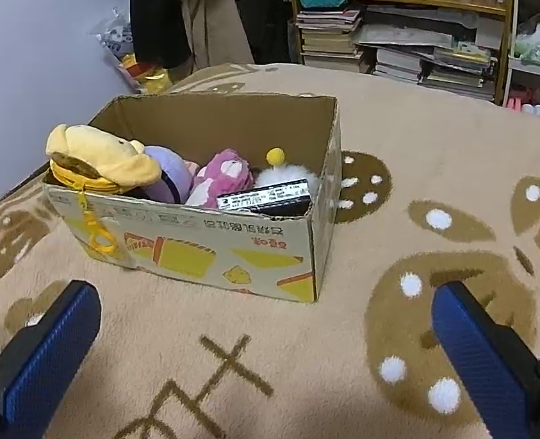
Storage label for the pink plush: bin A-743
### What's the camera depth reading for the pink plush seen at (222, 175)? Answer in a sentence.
In this image, the depth of the pink plush seen at (222, 175) is roughly 37 centimetres.

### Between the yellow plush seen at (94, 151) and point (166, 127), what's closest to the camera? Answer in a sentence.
Of the yellow plush seen at (94, 151) and point (166, 127), the lower depth value goes to the yellow plush seen at (94, 151).

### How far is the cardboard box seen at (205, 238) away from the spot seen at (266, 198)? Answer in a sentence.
The distance from the cardboard box seen at (205, 238) to the spot seen at (266, 198) is 6 centimetres.

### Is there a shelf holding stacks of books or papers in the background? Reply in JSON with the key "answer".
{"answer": "yes"}

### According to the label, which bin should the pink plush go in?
Bin A-743

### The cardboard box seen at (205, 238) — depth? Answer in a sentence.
Seen from the camera, the cardboard box seen at (205, 238) lies at a depth of 29 centimetres.

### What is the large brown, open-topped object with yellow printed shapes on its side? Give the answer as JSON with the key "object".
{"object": "cardboard box"}

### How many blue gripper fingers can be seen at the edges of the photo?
Two fingers

